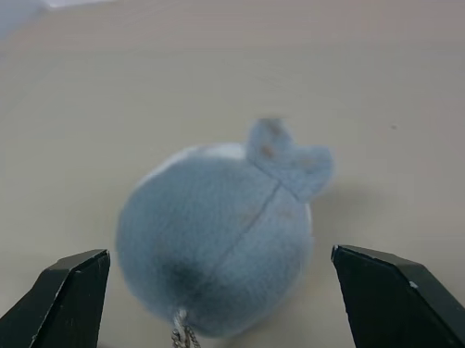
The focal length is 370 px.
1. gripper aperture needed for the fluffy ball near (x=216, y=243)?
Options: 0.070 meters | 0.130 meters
0.070 meters
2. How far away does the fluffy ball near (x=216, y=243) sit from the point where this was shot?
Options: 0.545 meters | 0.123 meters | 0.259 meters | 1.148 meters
0.123 meters
